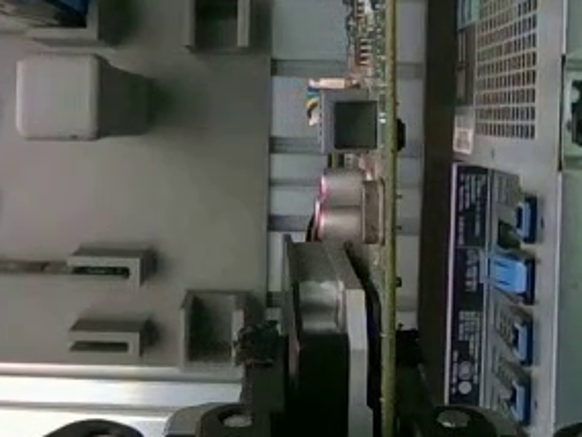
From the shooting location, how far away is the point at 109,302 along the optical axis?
418 mm

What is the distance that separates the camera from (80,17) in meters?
0.365

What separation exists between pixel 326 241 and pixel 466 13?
0.815 ft

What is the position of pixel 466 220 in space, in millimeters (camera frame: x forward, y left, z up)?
(401, -86, 0)

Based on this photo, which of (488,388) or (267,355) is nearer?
(267,355)

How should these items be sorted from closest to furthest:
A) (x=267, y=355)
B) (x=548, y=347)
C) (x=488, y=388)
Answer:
1. (x=267, y=355)
2. (x=548, y=347)
3. (x=488, y=388)

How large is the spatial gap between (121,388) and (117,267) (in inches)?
2.89

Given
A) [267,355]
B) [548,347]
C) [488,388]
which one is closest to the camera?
[267,355]

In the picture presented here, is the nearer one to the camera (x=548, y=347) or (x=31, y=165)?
(x=548, y=347)

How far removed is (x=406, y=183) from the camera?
41.5cm

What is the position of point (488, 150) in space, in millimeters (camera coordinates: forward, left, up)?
(333, -82, 28)

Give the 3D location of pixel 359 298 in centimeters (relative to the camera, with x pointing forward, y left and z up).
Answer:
(13.4, -1.1, -1.3)

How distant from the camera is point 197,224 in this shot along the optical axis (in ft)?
1.362

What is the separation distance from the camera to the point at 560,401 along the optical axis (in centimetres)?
25.5

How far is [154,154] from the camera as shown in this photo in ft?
1.346

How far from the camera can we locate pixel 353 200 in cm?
15.2

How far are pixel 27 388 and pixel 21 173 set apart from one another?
4.46 inches

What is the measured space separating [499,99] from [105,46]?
0.193 meters

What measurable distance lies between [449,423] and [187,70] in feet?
1.032

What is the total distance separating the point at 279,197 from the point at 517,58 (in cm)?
16.3

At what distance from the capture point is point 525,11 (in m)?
0.280

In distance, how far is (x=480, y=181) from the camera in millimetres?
399

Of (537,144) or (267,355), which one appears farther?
(537,144)
